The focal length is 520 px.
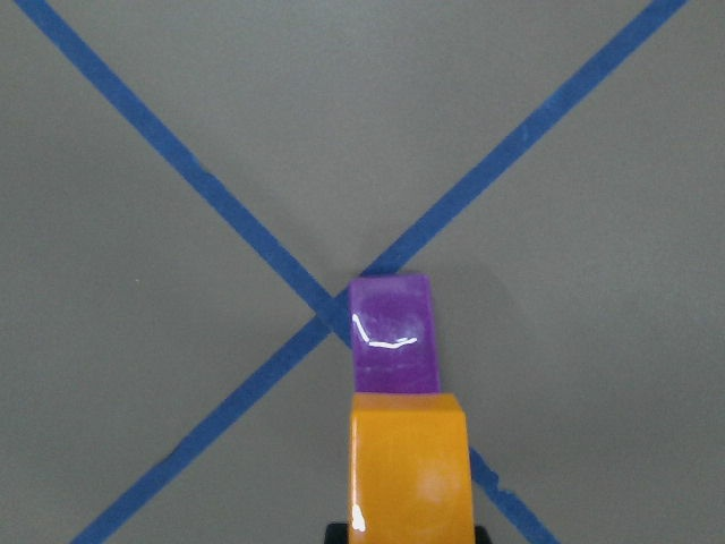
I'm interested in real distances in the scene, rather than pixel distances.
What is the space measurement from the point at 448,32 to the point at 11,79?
0.184 metres

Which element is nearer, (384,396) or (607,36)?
(384,396)

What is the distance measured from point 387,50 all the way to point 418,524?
17.4 centimetres

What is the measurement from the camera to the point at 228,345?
22.4 centimetres

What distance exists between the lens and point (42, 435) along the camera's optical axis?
0.229 m

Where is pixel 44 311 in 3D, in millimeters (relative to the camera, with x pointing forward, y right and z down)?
(226, -138, 18)

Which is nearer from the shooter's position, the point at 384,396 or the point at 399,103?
the point at 384,396

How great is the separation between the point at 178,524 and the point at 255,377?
0.243 ft

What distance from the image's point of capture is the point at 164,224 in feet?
0.728

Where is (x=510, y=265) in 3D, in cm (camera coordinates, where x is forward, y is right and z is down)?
(21.6, 6.0, -0.2)

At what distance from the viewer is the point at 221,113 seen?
21.8 cm

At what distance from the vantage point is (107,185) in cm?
22.2

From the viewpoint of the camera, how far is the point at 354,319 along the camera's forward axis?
194 mm

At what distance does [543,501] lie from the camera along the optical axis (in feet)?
0.723

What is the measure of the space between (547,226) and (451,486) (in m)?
0.117

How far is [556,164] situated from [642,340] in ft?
0.264

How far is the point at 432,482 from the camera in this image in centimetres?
14.4

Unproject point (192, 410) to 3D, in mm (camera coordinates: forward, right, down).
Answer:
(226, -74, 61)

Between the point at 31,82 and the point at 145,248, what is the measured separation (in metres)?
0.085

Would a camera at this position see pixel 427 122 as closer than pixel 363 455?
No

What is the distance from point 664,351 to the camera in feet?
0.706
